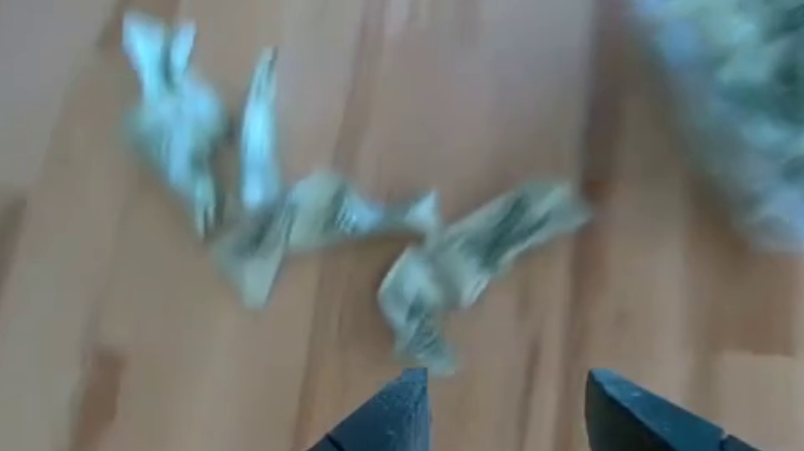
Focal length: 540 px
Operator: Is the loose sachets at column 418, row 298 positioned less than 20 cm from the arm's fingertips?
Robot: yes
